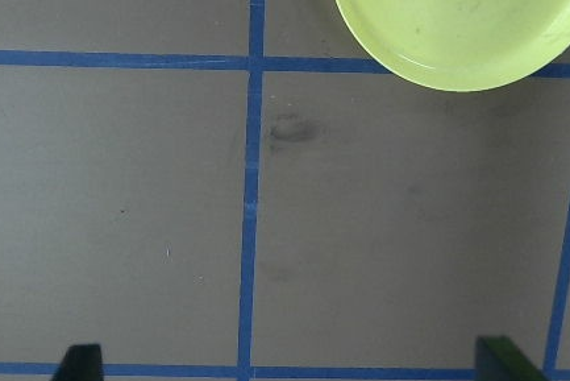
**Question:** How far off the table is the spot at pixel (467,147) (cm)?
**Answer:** 0.0

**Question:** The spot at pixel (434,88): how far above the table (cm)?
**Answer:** 1.8

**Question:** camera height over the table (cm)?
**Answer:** 42.1

